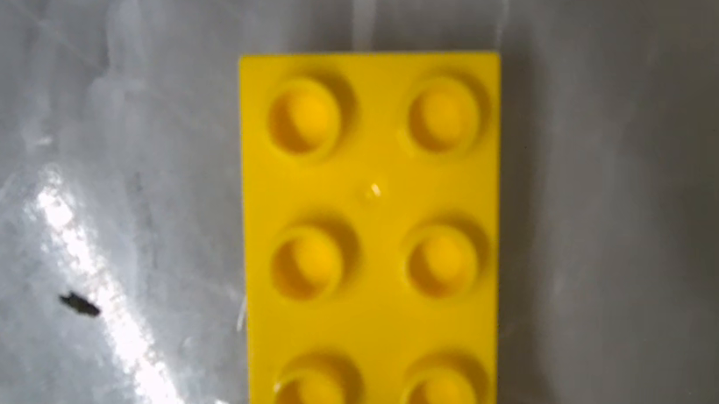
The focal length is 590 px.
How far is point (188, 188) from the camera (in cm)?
9.2
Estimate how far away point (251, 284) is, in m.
0.07
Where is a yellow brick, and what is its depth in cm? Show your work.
Position in the image: (369, 133)
Edge pixels: (245, 255), (497, 253)
Size in the image = sqrt((497 - 245)^2 + (255 - 253)^2) = 252 px
Actual size ≈ 3.1 cm
Distance from the camera = focal length * actual size / size in the image = 590 * 3.1 / 252 = 7.3 cm
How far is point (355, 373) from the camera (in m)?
0.07
